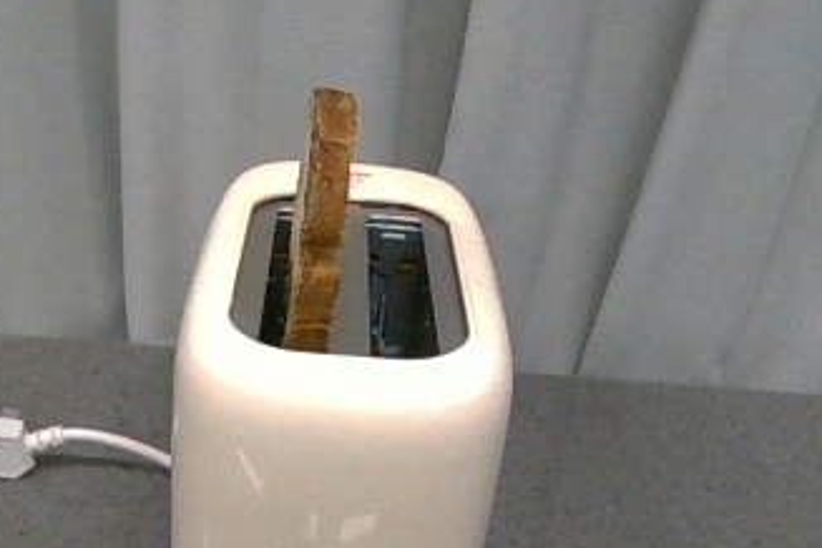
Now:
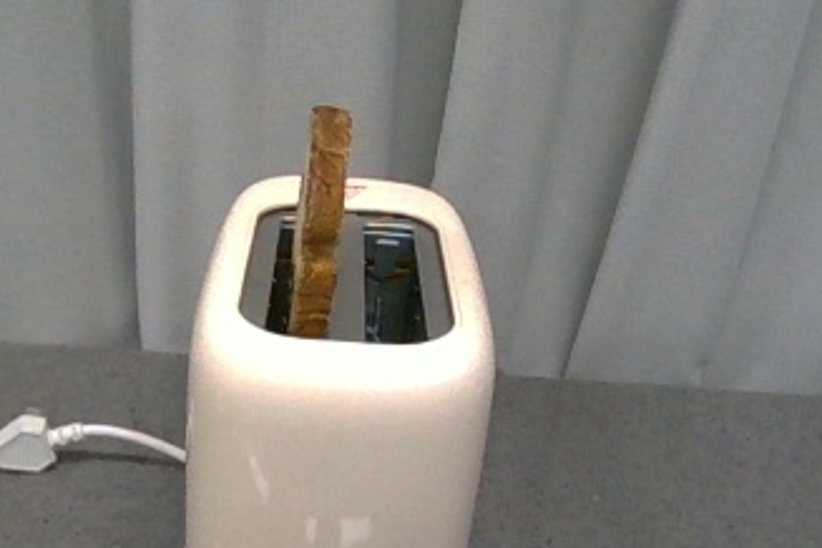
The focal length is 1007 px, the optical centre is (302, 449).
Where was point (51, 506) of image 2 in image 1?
[28, 517]
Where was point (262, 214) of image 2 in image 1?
[257, 205]
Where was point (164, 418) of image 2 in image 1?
[151, 419]
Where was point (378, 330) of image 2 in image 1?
[382, 331]
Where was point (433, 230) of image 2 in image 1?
[444, 223]
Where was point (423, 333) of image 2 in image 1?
[433, 340]
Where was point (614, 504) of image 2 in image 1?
[632, 516]
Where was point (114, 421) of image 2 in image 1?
[97, 423]
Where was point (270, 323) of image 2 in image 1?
[264, 328]
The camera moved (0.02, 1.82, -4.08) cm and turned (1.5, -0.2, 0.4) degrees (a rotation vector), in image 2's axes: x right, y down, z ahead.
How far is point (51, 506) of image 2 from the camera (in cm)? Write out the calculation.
In image 1: (28, 517)
Lens distortion: small
With the camera's turn undone = (28, 517) rotated by (-1.5, 0.2, -0.4) degrees = (32, 545)
Parallax in y = 545 − 506 = 39 px
Pixels from centre = 545 − 449 = 96 px
Depth = (focal length × move down − pixels from centre × move ahead) ÷ parallax = (1007 × 1.82 − 96 × (-4.08)) ÷ 39 = (1832.74 − (-391.68)) ÷ 39 = 2224.42 ÷ 39 = 57.0 cm
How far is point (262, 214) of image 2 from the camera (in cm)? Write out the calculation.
In image 1: (257, 205)
Lens distortion: small
With the camera's turn undone = (257, 205) rotated by (-1.5, 0.2, -0.4) degrees = (259, 233)
Parallax in y = 233 − 214 = 19 px
Pixels from centre = 233 − 449 = -216 px
Depth = (focal length × move down − pixels from centre × move ahead) ÷ parallax = (1007 × 1.82 − (-216) × (-4.08)) ÷ 19 = (1832.74 − 881.28) ÷ 19 = 951.46 ÷ 19 = 50.1 cm
